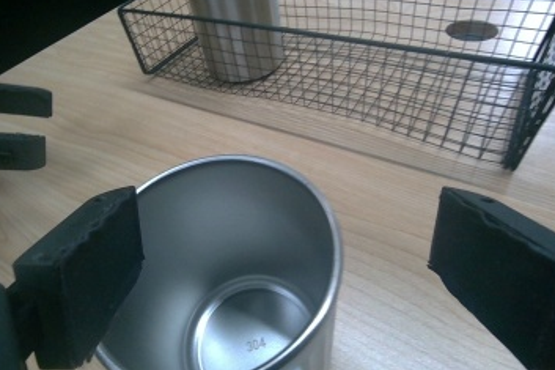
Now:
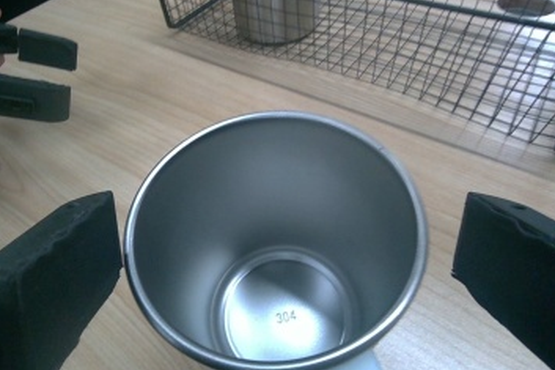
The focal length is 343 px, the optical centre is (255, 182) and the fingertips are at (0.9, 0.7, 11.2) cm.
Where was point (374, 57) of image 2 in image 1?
[334, 89]
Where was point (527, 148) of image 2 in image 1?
[477, 164]
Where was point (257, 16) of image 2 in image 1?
[222, 60]
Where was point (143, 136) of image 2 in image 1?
[121, 179]
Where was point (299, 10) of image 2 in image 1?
[258, 53]
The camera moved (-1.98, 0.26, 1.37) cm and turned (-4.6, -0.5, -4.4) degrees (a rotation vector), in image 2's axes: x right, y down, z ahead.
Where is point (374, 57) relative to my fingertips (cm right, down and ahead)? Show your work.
Match in image 1: (334, 89)
Lens distortion: small
With the camera's turn undone = (334, 89) rotated by (4.6, 0.5, 4.4) degrees = (347, 65)
Disparity in x = 347 - 374 = -27 px
Pixels from centre = 347 - 255 = 92 px
Depth = (focal length · move right - pixels from centre · move ahead) / disparity = (343 · (-1.98) - 92 · 1.37) / (-27) = (-679.14 - 126.04) / (-27) = -805.18 / (-27) = 29.8 cm
Right of the camera = (x - centre x) · depth / focal length = (374 - 255) · 29.8 / 343 = 10.3 cm
Down from the camera = (y - centre y) · depth / focal length = (57 - 182) · 29.8 / 343 = -10.9 cm
Offset = (right, down, depth) - fingertips = (10.3, -10.9, 29.8) - (0.9, 0.7, 11.2) = (9.4, -11.6, 18.6) cm
Between the fingers? no
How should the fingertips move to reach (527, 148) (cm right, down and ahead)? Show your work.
Match in image 1: (477, 164)
Lens distortion: small
With the camera's turn undone = (477, 164) rotated by (4.6, 0.5, 4.4) degrees = (484, 154)
Disparity in x = 484 - 527 = -43 px
Pixels from centre = 484 - 255 = 229 px
Depth = (focal length · move right - pixels from centre · move ahead) / disparity = (343 · (-1.98) - 229 · 1.37) / (-43) = (-679.14 - 313.73) / (-43) = -992.87 / (-43) = 23.1 cm
Right of the camera ≈ 18.5 cm
Down from the camera ≈ -2.3 cm
Offset = (right, down, depth) - fingertips = (18.5, -2.3, 23.1) - (0.9, 0.7, 11.2) = (17.6, -3.0, 11.9) cm
Between the fingers? no
